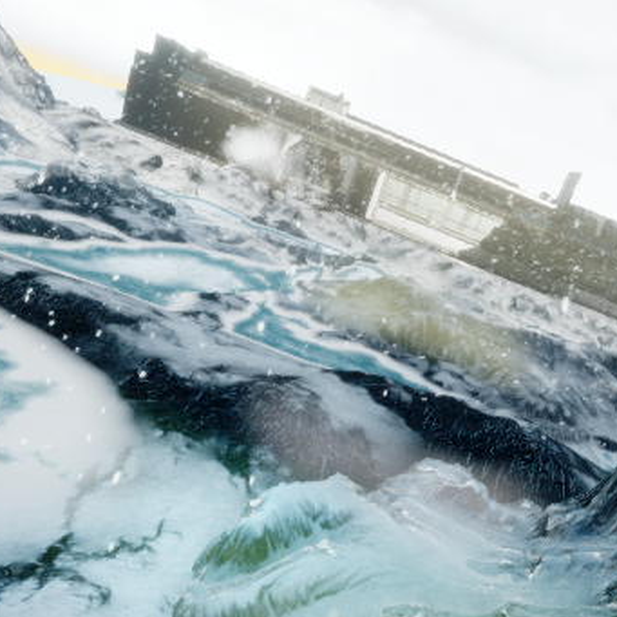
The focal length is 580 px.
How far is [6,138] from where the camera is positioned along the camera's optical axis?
2547cm

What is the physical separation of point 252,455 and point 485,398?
824cm

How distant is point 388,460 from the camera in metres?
9.79

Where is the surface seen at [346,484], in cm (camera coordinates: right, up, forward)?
(55, -245, 784)

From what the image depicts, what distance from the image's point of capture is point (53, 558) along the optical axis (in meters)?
6.30

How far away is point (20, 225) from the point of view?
15975 millimetres

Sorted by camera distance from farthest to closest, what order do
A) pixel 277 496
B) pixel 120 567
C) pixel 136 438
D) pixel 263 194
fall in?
pixel 263 194, pixel 136 438, pixel 277 496, pixel 120 567

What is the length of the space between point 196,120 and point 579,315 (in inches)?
901

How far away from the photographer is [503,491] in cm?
960

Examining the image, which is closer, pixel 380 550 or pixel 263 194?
pixel 380 550

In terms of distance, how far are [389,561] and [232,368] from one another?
5661 mm

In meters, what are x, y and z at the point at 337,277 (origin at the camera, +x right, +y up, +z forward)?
(1.24, 1.07, 22.38)

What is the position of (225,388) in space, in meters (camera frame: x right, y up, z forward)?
(-1.36, -1.42, 10.27)

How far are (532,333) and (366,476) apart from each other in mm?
10950

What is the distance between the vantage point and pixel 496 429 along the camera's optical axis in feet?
35.3

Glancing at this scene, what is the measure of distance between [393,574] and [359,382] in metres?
6.24

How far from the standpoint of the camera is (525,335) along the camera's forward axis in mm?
17888

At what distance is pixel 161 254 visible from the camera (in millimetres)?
18905

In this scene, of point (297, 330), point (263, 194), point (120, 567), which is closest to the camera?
point (120, 567)

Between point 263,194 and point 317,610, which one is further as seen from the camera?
point 263,194

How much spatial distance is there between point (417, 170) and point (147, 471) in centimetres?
3617

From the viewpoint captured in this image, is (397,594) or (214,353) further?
(214,353)

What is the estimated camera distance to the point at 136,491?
7775 mm
